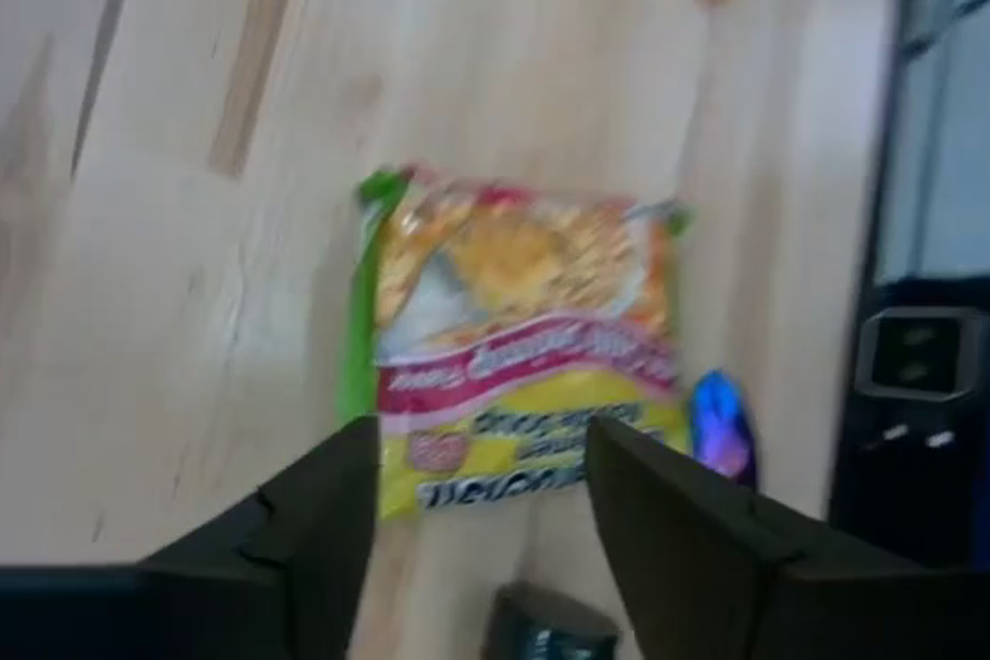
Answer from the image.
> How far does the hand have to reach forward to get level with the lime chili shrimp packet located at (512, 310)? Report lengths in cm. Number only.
7.3
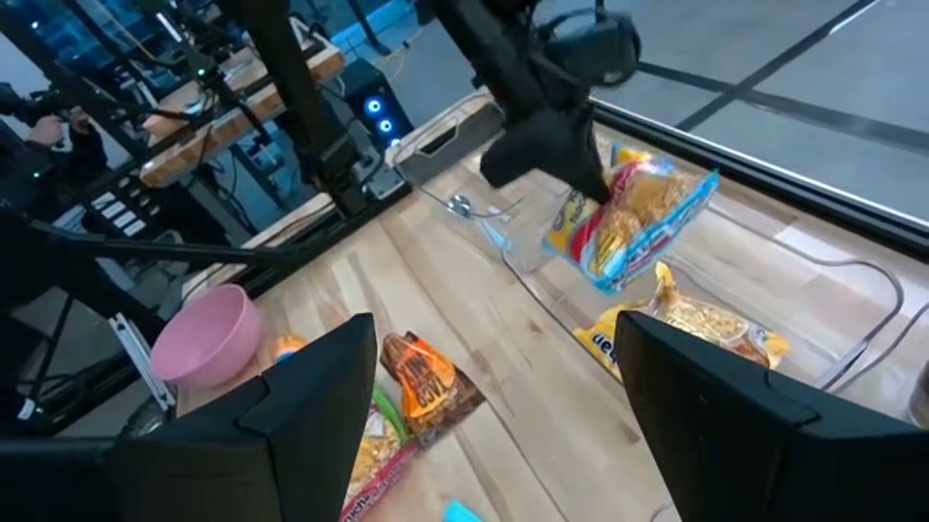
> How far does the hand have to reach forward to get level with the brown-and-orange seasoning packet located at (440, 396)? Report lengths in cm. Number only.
30.3
